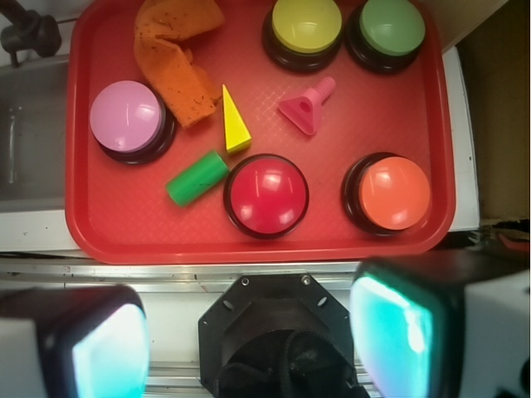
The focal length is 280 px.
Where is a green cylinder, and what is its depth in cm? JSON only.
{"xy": [197, 177], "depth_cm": 26.2}
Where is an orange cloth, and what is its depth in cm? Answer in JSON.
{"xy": [175, 67], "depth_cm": 25.6}
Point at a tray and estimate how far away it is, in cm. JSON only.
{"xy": [84, 225], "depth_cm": 27.9}
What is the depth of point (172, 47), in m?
0.246
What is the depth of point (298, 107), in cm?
26.6
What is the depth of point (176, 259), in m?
0.274
